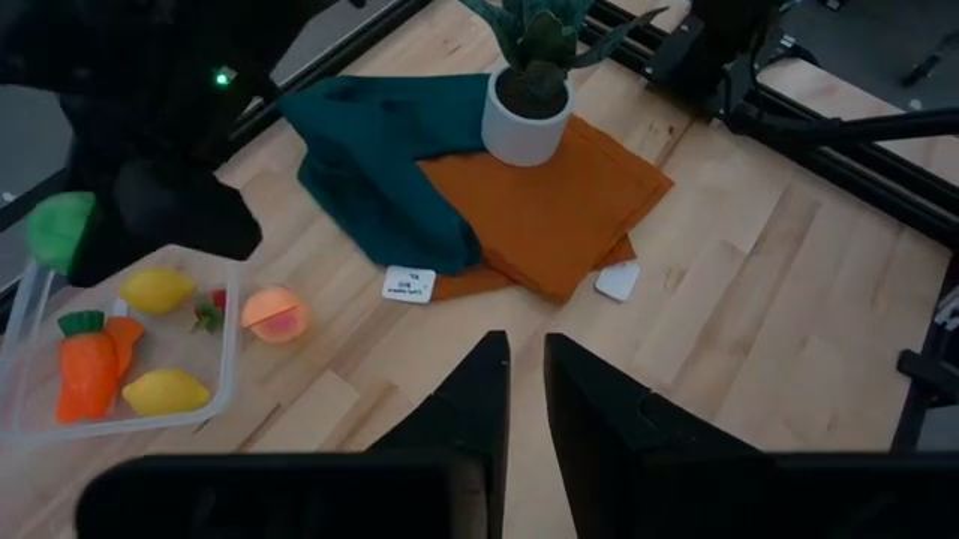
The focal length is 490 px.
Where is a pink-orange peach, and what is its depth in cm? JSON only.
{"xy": [276, 313], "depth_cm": 42.8}
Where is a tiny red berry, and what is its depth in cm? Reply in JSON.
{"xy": [210, 312], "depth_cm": 46.2}
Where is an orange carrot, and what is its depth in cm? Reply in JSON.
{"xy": [87, 367], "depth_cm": 40.1}
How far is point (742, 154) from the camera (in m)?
0.62
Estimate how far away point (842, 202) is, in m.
0.60
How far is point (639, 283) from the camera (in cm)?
52.0
